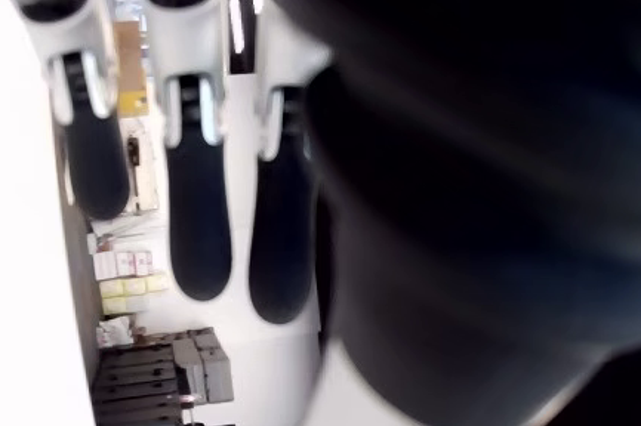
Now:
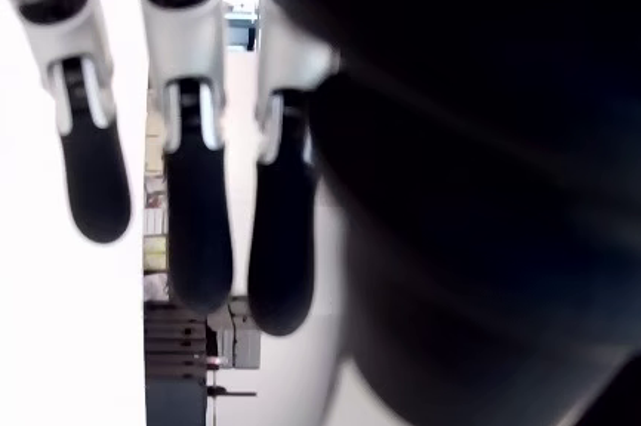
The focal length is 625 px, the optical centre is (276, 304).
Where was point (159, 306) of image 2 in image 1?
[125, 351]
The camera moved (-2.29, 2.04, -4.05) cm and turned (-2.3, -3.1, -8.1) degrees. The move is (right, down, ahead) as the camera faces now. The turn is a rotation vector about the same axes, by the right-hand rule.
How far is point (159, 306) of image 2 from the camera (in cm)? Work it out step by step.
Match in image 1: (125, 351)
Lens distortion: small
Without the rotation = (125, 351) rotated by (2.3, 3.1, 8.1) degrees = (157, 306)
Shift in x = 157 − 159 = -2 px, too small to triangulate
Depth by eye ≈ 591.1 cm
